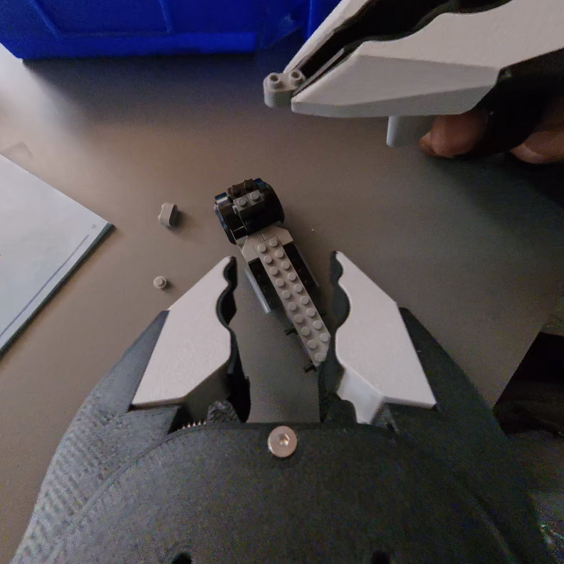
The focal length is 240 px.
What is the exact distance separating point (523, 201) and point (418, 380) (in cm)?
20.5

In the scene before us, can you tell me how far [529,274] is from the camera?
0.551 feet

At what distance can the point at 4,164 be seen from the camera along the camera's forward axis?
16.6cm

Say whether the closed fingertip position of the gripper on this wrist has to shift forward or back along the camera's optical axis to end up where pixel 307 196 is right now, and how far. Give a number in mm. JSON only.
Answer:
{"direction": "forward", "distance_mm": 21}

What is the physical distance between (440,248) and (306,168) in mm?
114

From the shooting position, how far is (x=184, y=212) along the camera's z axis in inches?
6.56

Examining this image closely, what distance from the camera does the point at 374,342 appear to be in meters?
0.078

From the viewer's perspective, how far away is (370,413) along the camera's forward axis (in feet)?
0.213

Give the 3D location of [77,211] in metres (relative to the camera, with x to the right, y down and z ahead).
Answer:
(-0.139, -0.048, 0.160)

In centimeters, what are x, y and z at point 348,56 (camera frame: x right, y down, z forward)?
(2.2, -7.4, 7.7)

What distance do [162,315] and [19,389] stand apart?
128mm

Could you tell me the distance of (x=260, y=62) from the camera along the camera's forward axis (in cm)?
19.8

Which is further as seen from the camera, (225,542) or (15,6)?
(15,6)

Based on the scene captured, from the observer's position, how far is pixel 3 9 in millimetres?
146

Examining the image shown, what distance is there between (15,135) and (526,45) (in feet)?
0.944

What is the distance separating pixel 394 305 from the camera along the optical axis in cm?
9.4

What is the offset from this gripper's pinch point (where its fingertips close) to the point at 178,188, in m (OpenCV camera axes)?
(-0.075, -0.051, 0.018)

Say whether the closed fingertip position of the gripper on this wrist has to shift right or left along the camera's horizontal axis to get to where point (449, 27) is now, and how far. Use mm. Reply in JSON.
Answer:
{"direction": "right", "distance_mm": 51}

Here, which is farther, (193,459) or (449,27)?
(449,27)

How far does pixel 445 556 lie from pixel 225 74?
0.901 ft

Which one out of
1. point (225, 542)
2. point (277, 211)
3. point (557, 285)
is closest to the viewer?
point (225, 542)

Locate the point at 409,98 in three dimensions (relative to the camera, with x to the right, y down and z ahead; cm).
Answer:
(4.3, -6.2, 8.1)

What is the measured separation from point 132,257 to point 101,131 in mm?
104

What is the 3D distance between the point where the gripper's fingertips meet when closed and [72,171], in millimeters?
164

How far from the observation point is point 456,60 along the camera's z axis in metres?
0.072

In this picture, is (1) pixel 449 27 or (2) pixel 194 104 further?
(2) pixel 194 104

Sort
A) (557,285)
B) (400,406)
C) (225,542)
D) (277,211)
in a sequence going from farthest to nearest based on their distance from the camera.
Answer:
(557,285)
(277,211)
(400,406)
(225,542)
